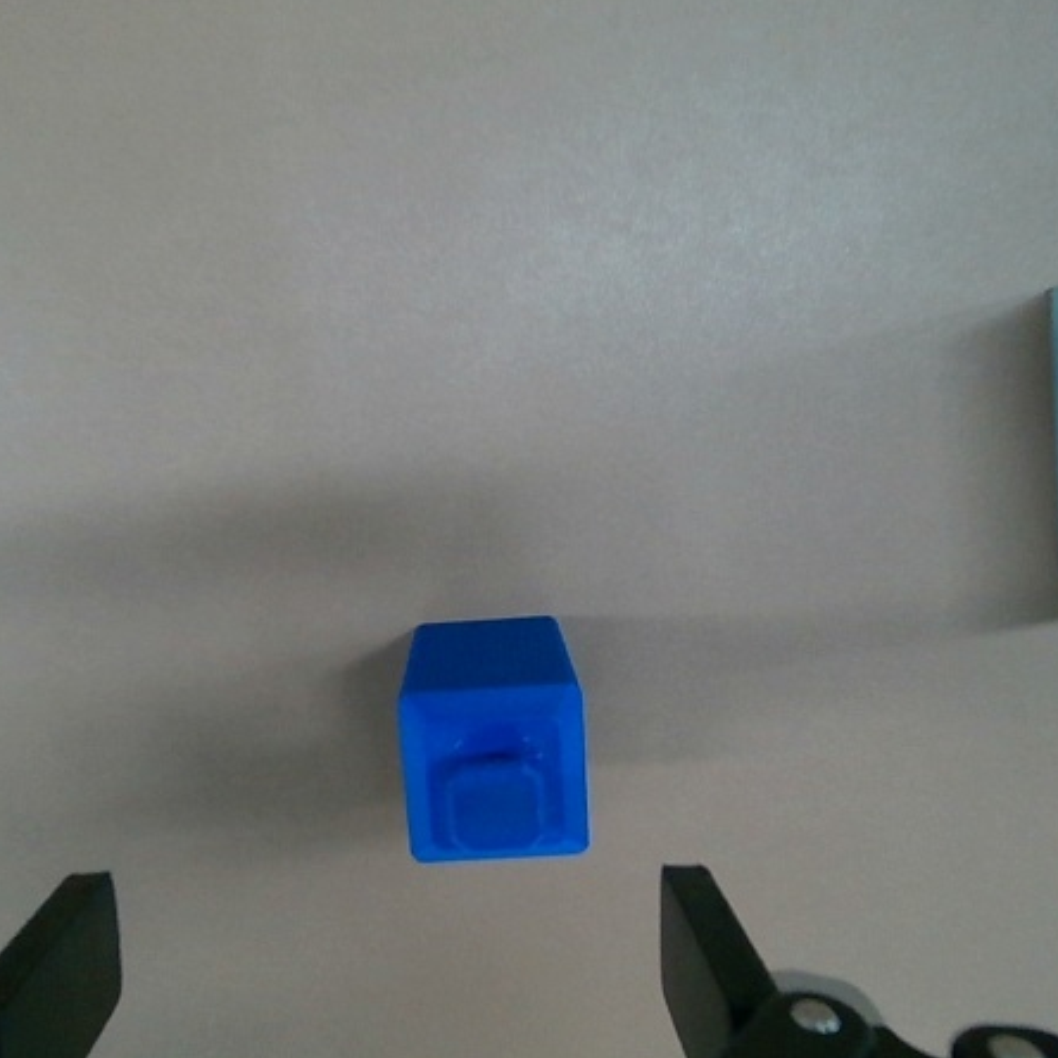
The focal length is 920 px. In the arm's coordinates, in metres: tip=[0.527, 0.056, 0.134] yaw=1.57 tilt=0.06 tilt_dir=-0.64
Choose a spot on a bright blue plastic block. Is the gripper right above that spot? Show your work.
Bright blue plastic block: pixel (488, 707)
Spot straight below the gripper: (426, 716)
Error right in the image ~ 0.016 m
Error up in the image ~ 0.002 m
Image right, in the arm's axes = (cos(yaw), sin(yaw)) = (cos(1.57), sin(1.57)) = (0.001, 1.000)
Image up, in the arm's axes = (-sin(yaw), cos(yaw)) = (-1.000, 0.001)
Move = error right * image right + error up * image up = 0.016 * (0.001, 1.000) + 0.002 * (-1.000, 0.001) = (-0.002, 0.016) m
Goal = tip + move = (0.527, 0.056) + (-0.002, 0.016) = (0.525, 0.072) m
Distance to move = sqrt((-0.002)**2 + 0.016**2) = 0.016 m
Lined up (within 0.02 m)? 0.016 < 0.02, so yes
